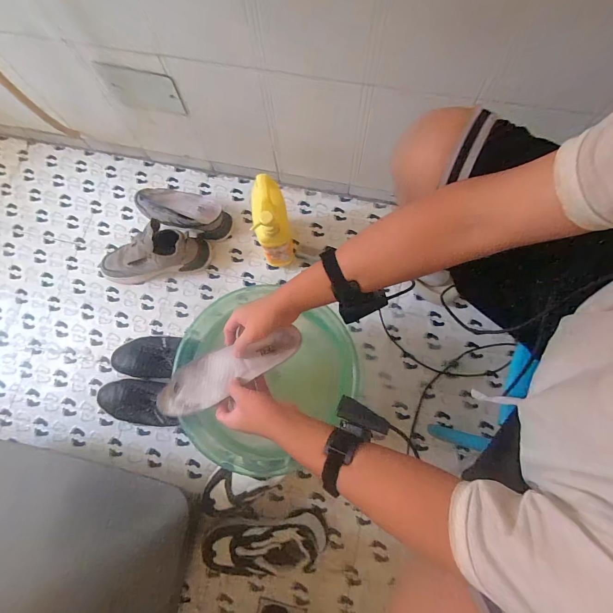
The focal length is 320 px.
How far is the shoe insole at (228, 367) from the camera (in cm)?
52.9
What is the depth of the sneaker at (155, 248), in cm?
85.4
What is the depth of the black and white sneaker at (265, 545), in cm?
68.3
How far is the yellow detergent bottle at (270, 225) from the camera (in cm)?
76.9
